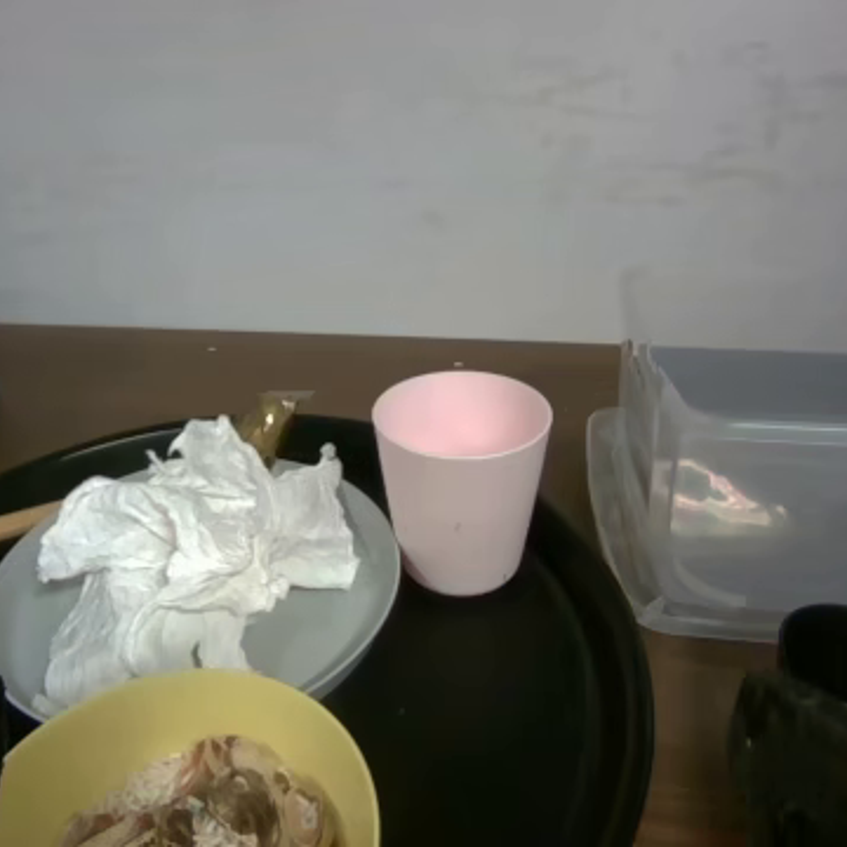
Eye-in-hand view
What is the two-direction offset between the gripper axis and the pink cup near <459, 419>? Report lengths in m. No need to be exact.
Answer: right 0.04, down 0.08
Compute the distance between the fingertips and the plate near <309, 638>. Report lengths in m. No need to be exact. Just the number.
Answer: 0.24
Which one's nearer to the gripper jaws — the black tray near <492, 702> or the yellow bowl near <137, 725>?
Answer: yellow bowl
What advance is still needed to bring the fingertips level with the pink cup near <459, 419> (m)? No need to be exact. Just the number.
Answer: 0.26
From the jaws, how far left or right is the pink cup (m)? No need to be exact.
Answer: right 0.04
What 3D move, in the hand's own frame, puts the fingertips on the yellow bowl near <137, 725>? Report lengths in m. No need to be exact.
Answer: left 0.08, down 0.13, forward 0.12
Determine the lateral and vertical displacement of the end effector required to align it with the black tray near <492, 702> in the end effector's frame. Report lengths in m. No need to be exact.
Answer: right 0.05, down 0.15
